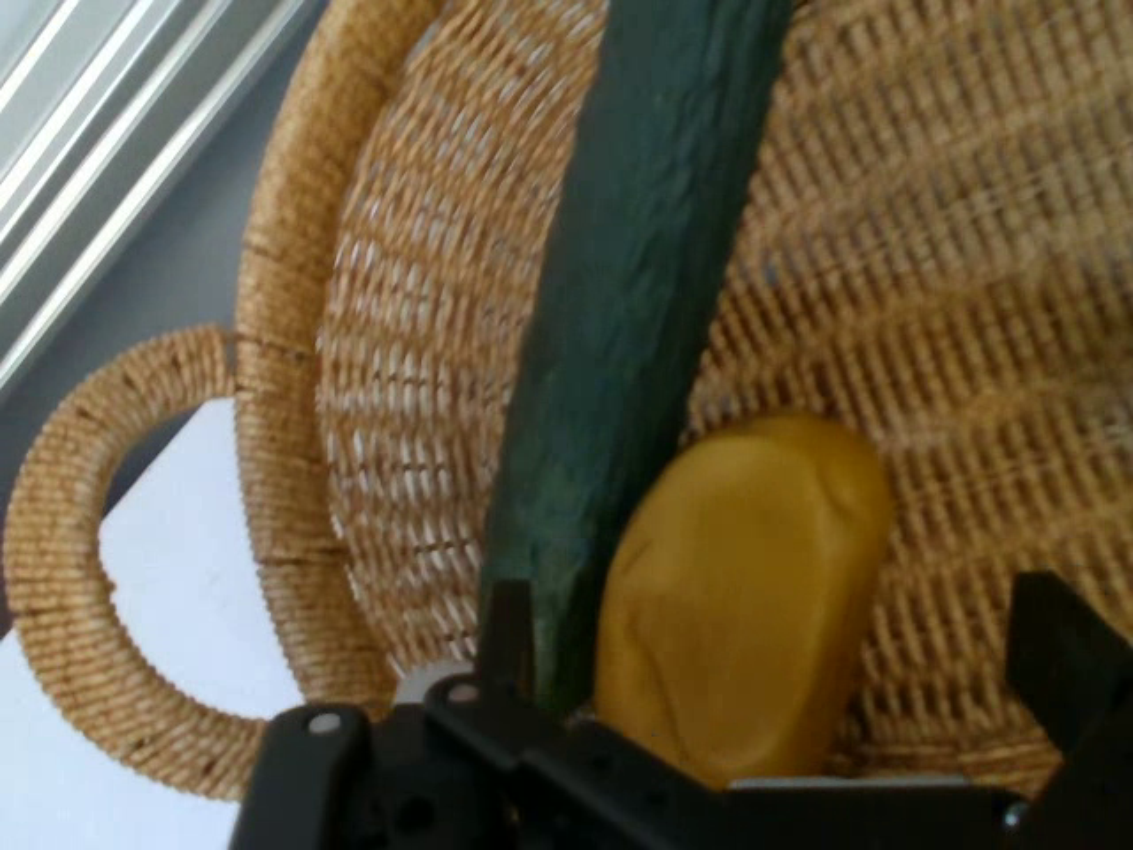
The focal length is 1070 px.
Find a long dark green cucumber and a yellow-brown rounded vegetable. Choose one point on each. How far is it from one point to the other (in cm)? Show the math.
Long dark green cucumber: pixel (638, 301), depth ≈ 22.0 cm
Yellow-brown rounded vegetable: pixel (744, 587), depth ≈ 21.0 cm
Difference across the image ≈ 6.1 cm
Depth difference = 22.0 - 21.0 = 1.0 cm
Total distance = √(difference across the image² + depth difference²) = √(6.1² + 1.0²) = 6.2 cm
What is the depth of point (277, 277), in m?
0.255
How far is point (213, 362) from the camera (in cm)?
24.8
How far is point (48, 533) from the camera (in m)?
0.214
